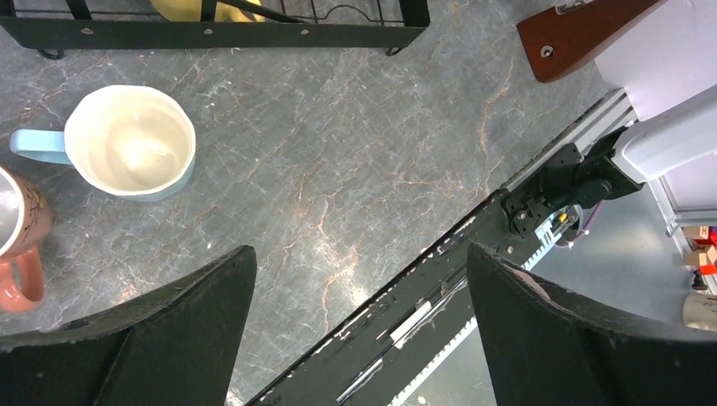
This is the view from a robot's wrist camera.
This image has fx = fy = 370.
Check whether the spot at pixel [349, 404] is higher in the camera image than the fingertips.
no
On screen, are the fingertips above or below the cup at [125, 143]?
below
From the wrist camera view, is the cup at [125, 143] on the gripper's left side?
yes
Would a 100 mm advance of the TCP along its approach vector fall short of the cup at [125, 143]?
yes
